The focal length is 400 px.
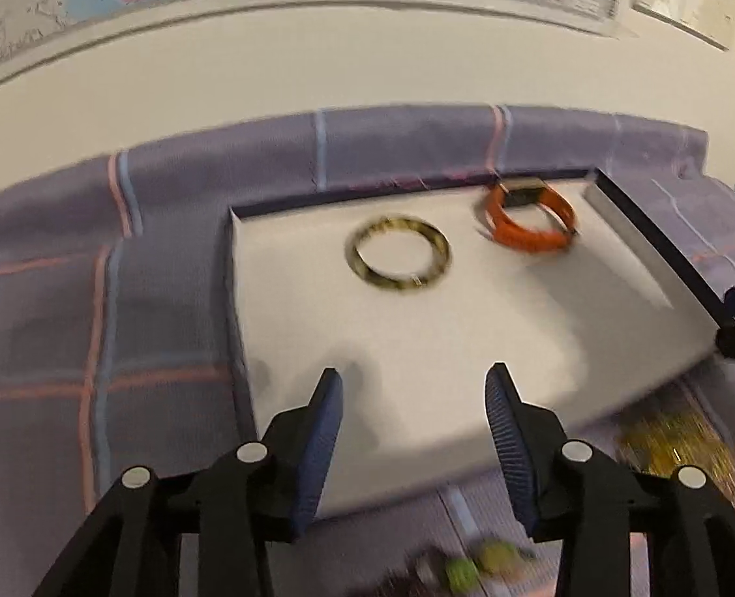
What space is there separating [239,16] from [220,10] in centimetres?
1.6

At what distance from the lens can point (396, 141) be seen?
0.32m

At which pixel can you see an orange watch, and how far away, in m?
(531, 216), 0.286 m

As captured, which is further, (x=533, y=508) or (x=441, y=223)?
(x=441, y=223)

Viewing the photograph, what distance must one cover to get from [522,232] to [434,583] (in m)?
0.22

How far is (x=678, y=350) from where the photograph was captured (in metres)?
0.21

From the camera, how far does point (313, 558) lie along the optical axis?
141 mm

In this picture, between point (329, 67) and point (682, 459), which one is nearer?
point (682, 459)

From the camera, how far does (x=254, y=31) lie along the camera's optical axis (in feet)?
0.79

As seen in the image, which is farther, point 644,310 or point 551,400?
point 644,310

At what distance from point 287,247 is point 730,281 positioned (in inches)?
14.85

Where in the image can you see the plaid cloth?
(19, 350)

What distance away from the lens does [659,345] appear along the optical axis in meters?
0.21

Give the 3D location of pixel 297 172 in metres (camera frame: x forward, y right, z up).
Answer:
(0.314, -0.059, 0.103)

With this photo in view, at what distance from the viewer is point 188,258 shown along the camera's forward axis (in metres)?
0.25

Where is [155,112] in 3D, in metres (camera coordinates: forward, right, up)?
(0.262, -0.174, 0.144)

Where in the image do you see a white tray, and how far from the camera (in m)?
(463, 324), 0.221 m

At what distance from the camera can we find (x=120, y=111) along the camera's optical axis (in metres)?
0.25

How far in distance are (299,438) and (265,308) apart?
5.71 inches

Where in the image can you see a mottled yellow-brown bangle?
(399,255)

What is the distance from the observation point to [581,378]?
0.20 meters
